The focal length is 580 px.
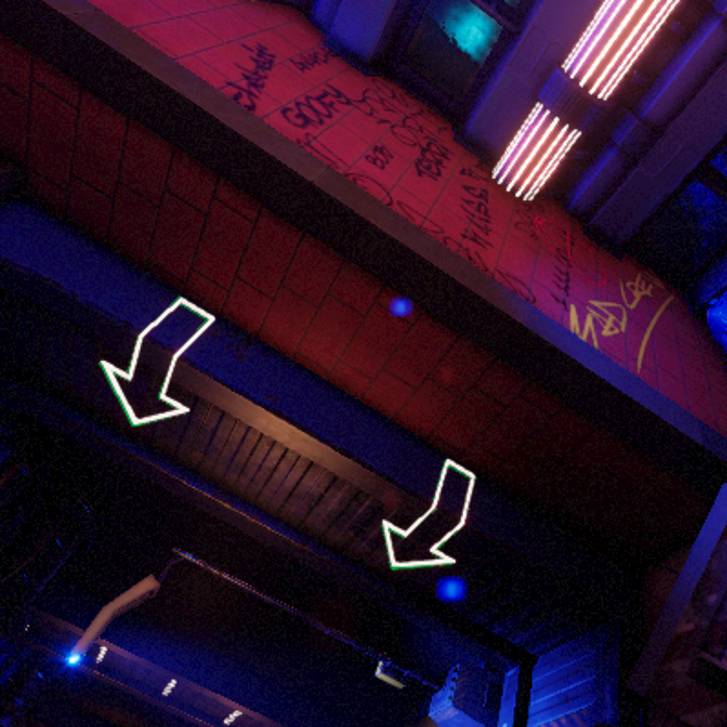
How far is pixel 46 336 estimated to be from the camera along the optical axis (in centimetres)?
761

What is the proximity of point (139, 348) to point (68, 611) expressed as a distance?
8.55 m

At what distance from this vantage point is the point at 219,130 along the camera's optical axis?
595cm

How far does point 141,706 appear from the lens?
54.7 feet

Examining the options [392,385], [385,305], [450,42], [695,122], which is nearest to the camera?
[385,305]

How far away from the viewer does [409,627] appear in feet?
33.1

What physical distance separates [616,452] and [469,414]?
6.09ft

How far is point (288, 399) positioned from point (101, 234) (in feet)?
9.51

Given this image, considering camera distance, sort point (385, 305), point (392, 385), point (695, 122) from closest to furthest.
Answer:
point (385, 305) → point (392, 385) → point (695, 122)

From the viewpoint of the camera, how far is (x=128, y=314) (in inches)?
271

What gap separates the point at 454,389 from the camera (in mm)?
6991

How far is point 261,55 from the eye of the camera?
7.73 metres

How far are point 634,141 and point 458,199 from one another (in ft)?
9.98

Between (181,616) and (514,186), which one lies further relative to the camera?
(181,616)

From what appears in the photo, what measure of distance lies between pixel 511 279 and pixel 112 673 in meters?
13.2

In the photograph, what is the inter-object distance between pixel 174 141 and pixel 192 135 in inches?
8.8

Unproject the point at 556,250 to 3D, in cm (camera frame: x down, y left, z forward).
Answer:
(-156, -275, 819)

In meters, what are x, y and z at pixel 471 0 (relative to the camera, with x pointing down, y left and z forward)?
(-5.00, -1.56, 8.65)

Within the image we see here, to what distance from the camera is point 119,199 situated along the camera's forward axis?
7.01 m

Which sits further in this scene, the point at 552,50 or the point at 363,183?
the point at 552,50

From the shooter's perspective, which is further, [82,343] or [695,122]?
[695,122]

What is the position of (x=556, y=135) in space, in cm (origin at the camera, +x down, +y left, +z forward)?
(-309, -269, 818)

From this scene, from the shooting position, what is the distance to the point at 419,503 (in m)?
6.93
